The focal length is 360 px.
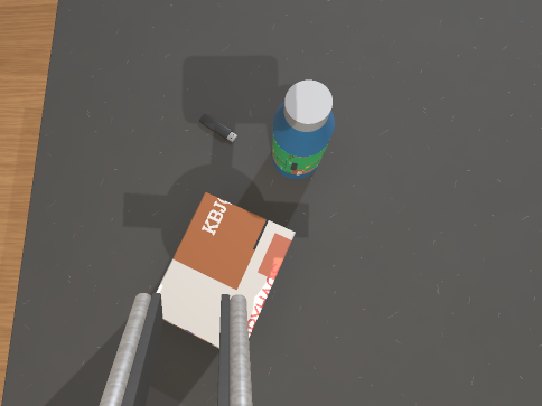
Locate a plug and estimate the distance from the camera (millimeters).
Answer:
(217, 128), 334 millimeters

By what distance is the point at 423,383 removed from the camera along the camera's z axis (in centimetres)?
29.9

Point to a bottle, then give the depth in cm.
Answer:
(302,129), 23.5 cm

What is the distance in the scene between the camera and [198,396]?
0.964ft

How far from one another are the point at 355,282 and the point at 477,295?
0.325ft

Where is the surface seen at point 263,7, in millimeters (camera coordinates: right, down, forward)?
(-8, -199, 365)

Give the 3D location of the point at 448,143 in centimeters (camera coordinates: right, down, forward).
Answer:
(15.9, -5.3, 33.8)

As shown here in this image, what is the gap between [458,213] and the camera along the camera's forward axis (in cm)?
32.5

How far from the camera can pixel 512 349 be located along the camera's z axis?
30.4 cm

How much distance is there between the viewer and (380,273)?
12.39 inches

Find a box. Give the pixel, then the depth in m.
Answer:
(222, 265), 0.263 m

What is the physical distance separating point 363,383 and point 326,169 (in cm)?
18.2

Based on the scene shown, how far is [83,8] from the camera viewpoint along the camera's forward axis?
1.197 ft

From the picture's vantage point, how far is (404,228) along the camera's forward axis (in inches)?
12.69

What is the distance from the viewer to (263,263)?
0.263 metres
